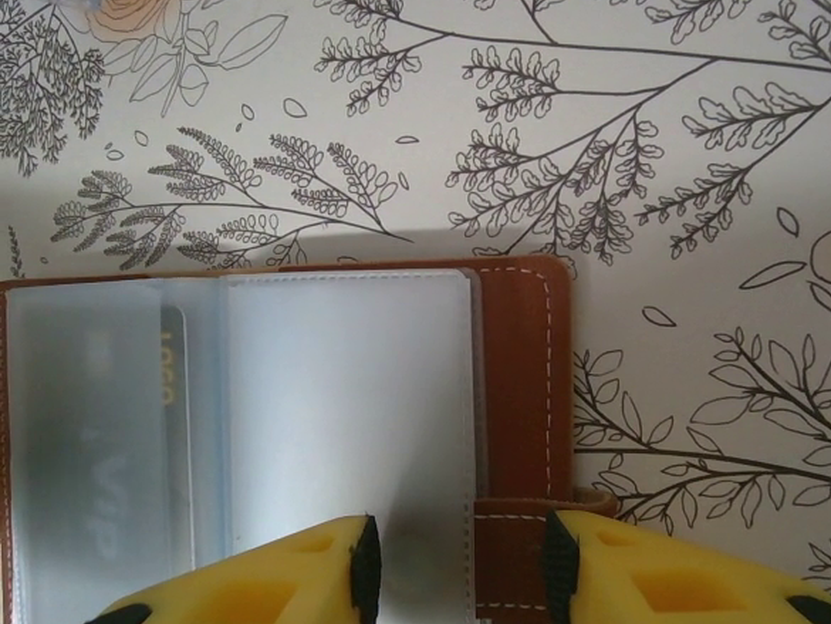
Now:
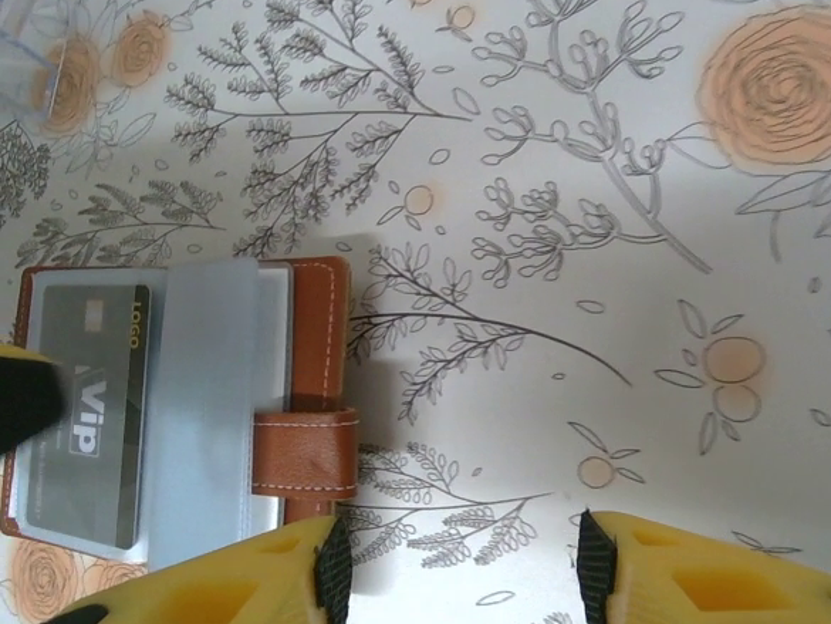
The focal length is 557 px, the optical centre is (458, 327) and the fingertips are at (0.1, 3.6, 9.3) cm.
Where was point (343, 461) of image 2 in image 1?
out of view
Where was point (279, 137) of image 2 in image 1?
[532, 86]
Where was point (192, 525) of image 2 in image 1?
out of view
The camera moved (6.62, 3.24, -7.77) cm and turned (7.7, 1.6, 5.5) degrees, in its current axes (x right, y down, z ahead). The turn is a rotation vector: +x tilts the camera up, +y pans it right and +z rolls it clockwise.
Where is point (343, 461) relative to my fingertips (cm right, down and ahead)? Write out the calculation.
Match in image 1: out of view, so can't triangulate
Depth ≈ 13.8 cm
Right of the camera = (x - centre x) * depth / focal length = (343 - 458) * 13.8 / 557 = -2.8 cm
Down from the camera = (y - centre y) * depth / focal length = (461 - 327) * 13.8 / 557 = 3.3 cm
From the fingertips = (right, down, depth) - fingertips = (-2.8, 3.3, 13.8) - (0.1, 3.6, 9.3) = (-2.9, -0.3, 4.5) cm
Between the fingers? no
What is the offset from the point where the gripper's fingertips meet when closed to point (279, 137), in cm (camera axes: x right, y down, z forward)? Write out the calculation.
Match in image 1: (532, 86)
Lens distortion: small
Without the rotation = (532, 86) rotated by (-7.7, -1.6, -5.5) degrees = (494, 166)
Disparity in x = 494 - 279 = 215 px
Pixels from centre = 494 - 458 = 36 px
Depth = (focal length * move right - pixels from centre * move ahead) / disparity = (557 * 6.62 - 36 * (-7.77)) / 215 = (3687.34 - (-279.72)) / 215 = 3967.06 / 215 = 18.5 cm
Right of the camera = (x - centre x) * depth / focal length = (279 - 458) * 18.5 / 557 = -5.9 cm
Down from the camera = (y - centre y) * depth / focal length = (137 - 327) * 18.5 / 557 = -6.3 cm
From the fingertips = (right, down, depth) - fingertips = (-5.9, -6.3, 18.5) - (0.1, 3.6, 9.3) = (-6.0, -9.9, 9.2) cm
Between the fingers? no
